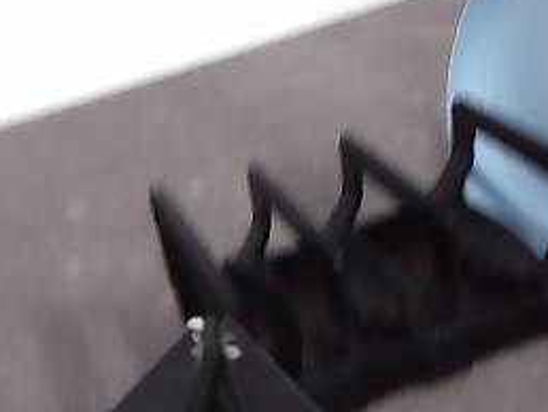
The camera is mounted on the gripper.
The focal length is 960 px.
camera proximity pixel [491, 309] vs pixel [107, 156]:
pixel [491, 309]
pixel [366, 90] z-depth:
73 centimetres
camera depth of pixel [88, 366]:
49 centimetres
pixel [332, 41] distance from lens:
84 centimetres
